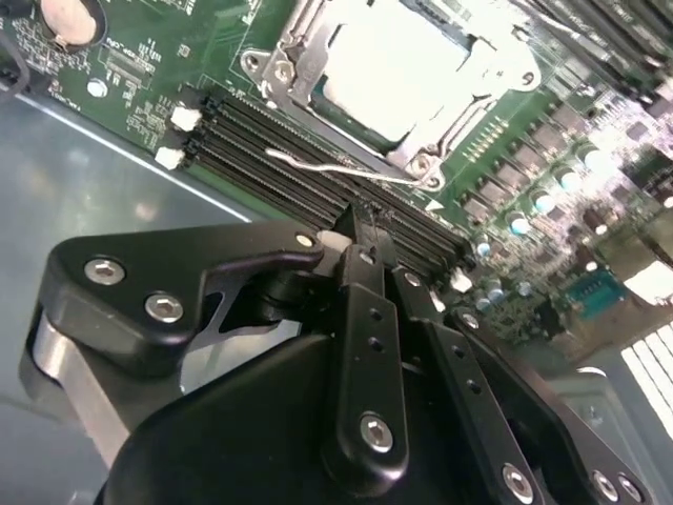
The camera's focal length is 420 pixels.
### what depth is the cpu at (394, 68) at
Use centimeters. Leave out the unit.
15.7

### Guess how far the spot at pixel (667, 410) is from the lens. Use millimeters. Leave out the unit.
171

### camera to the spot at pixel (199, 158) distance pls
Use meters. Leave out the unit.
0.189

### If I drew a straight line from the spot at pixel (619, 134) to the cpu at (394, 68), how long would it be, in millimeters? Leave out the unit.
100

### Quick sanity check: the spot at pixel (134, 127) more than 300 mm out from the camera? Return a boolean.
false

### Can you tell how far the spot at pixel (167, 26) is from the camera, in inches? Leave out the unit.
6.3

